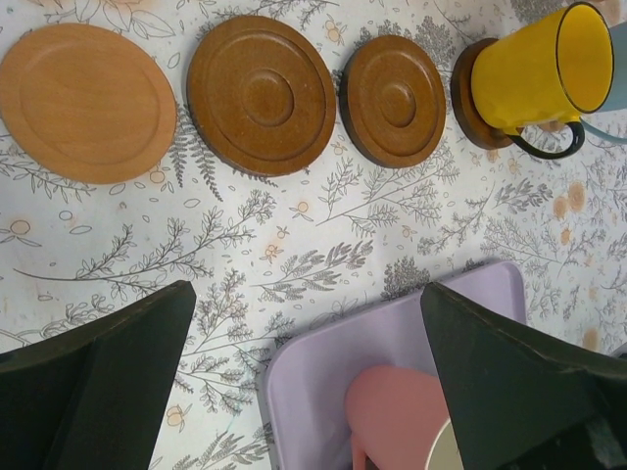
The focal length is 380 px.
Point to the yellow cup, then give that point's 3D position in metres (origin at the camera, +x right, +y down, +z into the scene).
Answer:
(535, 78), at (0.179, -0.132, 0.307)

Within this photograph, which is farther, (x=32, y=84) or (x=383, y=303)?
(x=383, y=303)

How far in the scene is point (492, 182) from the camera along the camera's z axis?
40.1cm

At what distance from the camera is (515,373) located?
0.270ft

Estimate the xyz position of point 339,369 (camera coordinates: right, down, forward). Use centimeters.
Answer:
(1.9, 10.6, 31.2)

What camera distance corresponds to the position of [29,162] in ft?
0.684

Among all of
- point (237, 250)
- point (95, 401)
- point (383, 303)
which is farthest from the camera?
point (383, 303)

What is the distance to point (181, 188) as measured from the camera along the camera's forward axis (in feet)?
0.816

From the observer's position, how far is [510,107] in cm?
33.7

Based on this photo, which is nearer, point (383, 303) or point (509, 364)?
point (509, 364)

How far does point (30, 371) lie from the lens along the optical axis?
0.065 meters

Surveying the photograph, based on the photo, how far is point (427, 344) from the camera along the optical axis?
361 mm

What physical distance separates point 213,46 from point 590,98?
12.68 inches

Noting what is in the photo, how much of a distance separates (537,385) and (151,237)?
0.225 metres

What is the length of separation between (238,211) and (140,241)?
0.067 metres

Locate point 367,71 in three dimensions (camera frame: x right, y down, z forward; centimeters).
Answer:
(4.1, -13.5, 30.3)

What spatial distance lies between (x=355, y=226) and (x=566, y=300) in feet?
1.134

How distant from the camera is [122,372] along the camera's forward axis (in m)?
0.095
